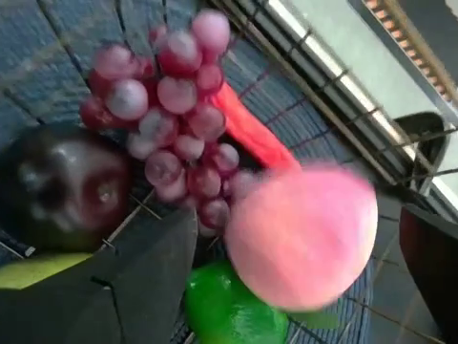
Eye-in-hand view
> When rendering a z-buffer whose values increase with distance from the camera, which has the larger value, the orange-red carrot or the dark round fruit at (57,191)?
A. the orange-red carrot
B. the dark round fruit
A
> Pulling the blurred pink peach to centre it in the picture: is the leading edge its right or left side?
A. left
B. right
A
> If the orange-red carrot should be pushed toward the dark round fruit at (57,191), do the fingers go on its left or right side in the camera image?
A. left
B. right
B
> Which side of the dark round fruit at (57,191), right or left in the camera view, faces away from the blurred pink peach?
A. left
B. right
A
